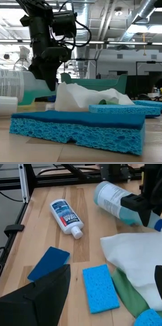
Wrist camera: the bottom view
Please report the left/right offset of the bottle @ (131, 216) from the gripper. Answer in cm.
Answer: 7.7 centimetres to the right, more or less.
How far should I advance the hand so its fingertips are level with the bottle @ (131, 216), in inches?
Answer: Roughly 12.3 inches ahead of the tips.
